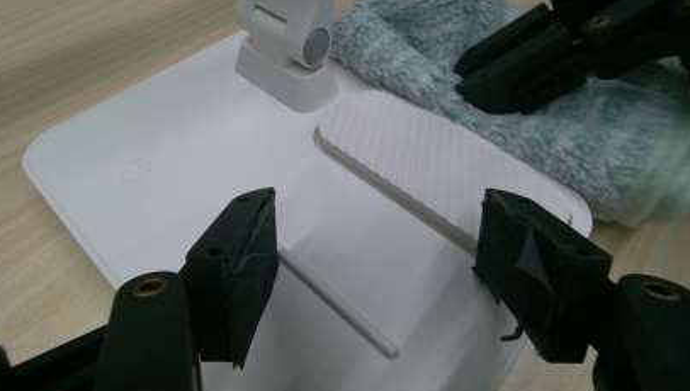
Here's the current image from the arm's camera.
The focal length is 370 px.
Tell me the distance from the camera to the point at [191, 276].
63 millimetres
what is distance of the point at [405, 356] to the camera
92 millimetres
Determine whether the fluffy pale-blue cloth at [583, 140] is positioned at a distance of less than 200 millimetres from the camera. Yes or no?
Yes
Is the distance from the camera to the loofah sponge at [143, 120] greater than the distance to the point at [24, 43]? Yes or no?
I'd need a view that shows the loofah sponge, and this one doesn't.
